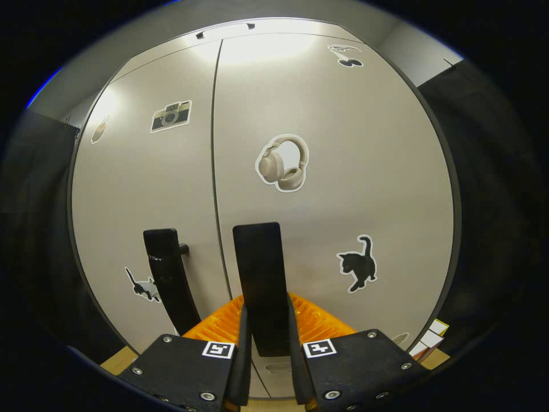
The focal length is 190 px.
Input: Less than 30 cm from the camera: is that where the pale shoe cabinet near (298, 103) is? (yes/no)
Output: Yes
Input: Give me the depth of the spot at pixel (423, 217). In cm, please. Leave out the unit.
Output: 15.1
Input: I want to know how far the spot at pixel (259, 336) is from the camera. In cm, please. Leave out the unit.
Output: 10.9
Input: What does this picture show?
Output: A wide-angle view shows a gripper with black and orange fingers reaching toward the black handles of a light-coloured cabinet with stickers on its doors.
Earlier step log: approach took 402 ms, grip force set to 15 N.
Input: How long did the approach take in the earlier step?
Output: 402 ms
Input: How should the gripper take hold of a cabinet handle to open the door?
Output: Grip it firmly from both sides, then pull gently.
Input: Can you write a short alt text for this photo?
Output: A robot gripper in front of a pale two-door cabinet decorated with stickers.
